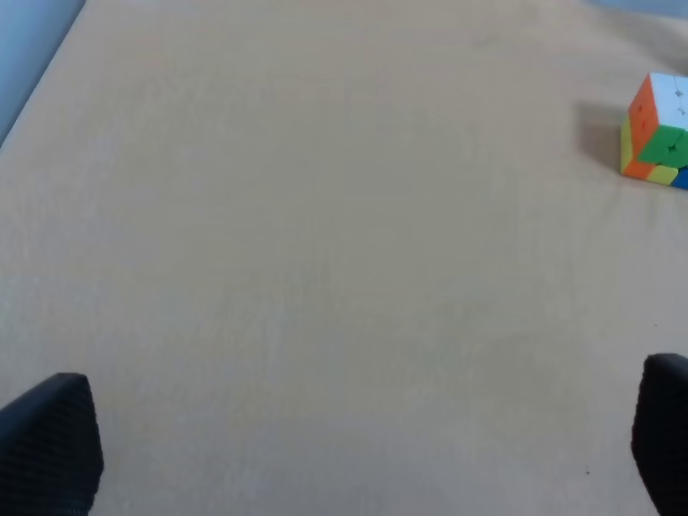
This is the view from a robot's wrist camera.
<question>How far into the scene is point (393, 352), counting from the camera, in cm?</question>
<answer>39.0 cm</answer>
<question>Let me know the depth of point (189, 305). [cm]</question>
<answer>39.5 cm</answer>
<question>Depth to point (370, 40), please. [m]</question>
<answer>0.553 m</answer>
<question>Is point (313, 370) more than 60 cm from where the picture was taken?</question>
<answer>No</answer>
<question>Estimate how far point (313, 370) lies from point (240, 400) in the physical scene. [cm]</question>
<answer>4.4 cm</answer>
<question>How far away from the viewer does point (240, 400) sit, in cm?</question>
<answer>36.4 cm</answer>
